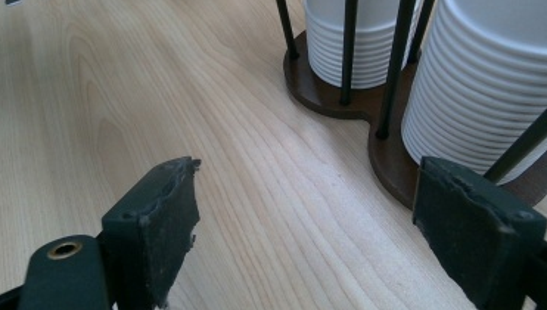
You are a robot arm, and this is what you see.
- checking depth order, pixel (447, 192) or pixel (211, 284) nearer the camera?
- Pixel (447, 192).
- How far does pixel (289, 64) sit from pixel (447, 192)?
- 20.3 centimeters.
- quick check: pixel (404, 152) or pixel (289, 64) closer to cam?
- Pixel (404, 152).
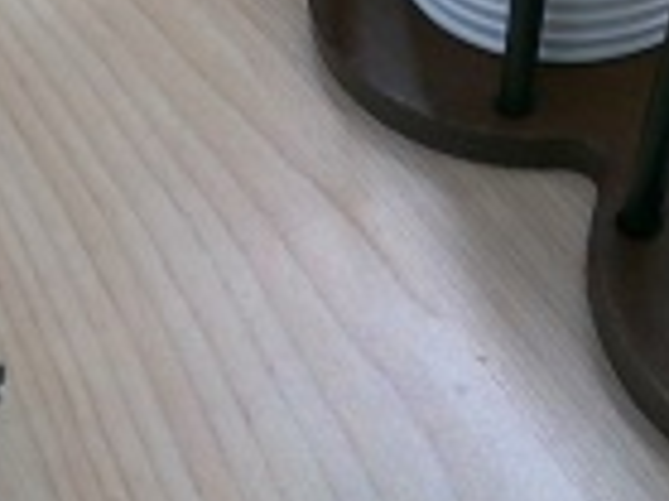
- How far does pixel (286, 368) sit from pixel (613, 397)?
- 6.2 centimeters.
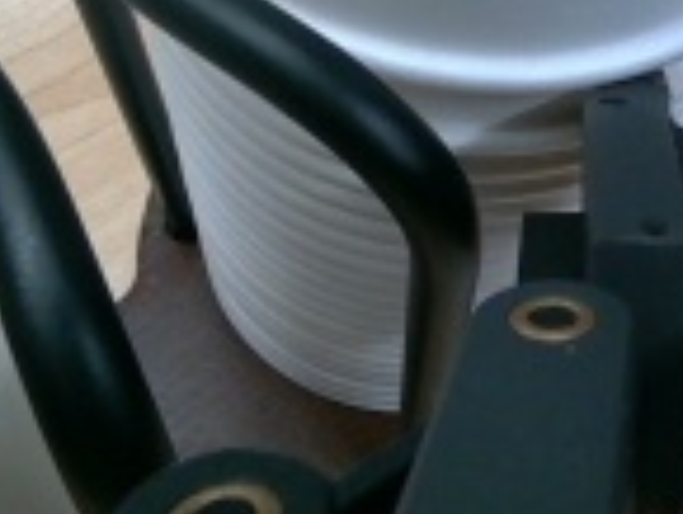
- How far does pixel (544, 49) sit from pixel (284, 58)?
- 2.6 centimeters.
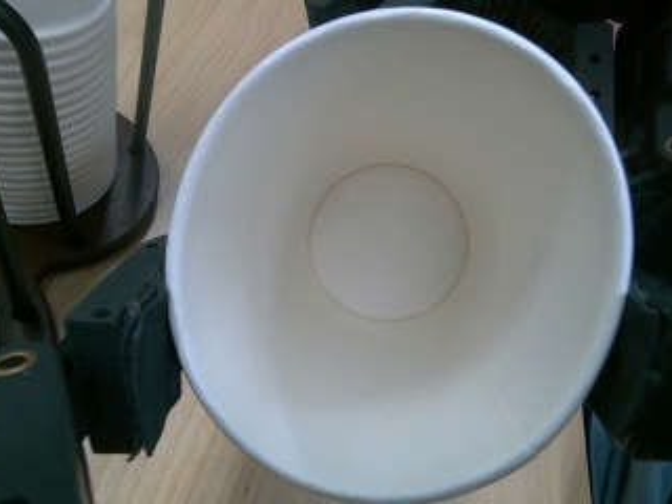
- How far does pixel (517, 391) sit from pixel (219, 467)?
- 14.9 centimeters.
